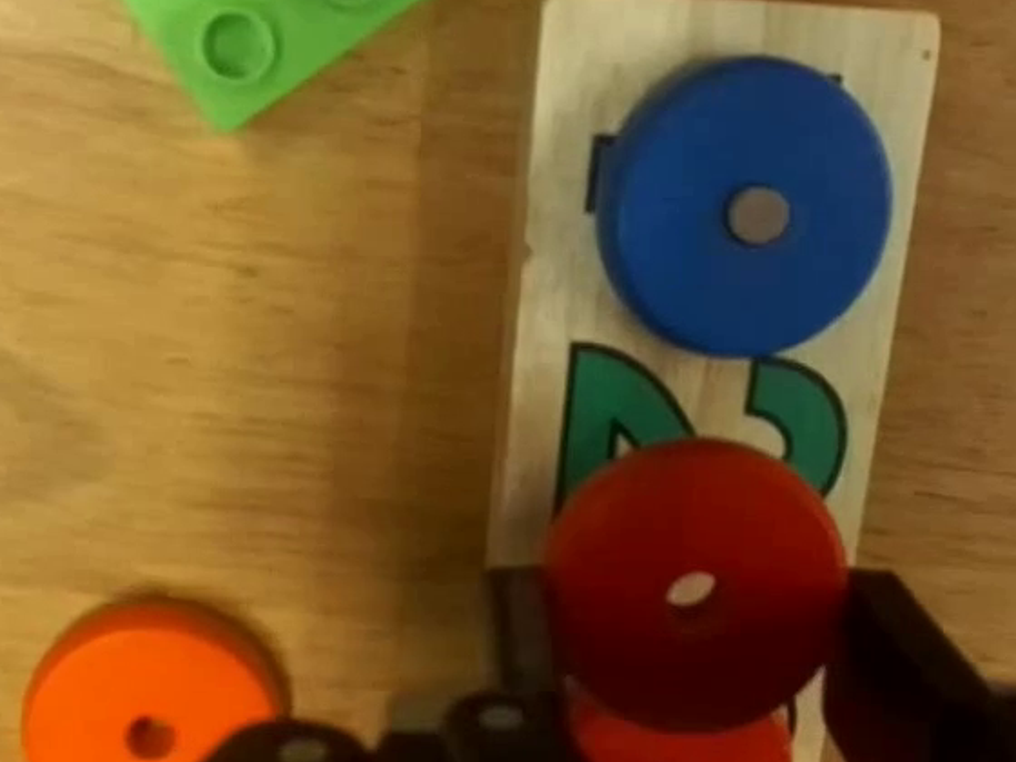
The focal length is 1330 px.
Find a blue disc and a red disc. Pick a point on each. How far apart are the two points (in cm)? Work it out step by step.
Blue disc: pixel (752, 131), depth ≈ 16.7 cm
Red disc: pixel (695, 552), depth ≈ 16.1 cm
Gap in the image plane ≈ 5.3 cm
Depth gap = 16.7 - 16.1 = 0.6 cm
Distance = sqrt(gap in the image plane^2 + depth gap^2) = sqrt(5.3^2 + 0.6^2) = 5.3 cm
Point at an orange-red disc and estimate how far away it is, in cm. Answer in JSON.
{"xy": [735, 761], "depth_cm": 18.6}
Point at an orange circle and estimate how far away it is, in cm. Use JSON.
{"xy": [155, 679], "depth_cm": 19.4}
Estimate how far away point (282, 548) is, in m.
0.199
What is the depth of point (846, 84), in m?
0.178
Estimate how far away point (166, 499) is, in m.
0.194
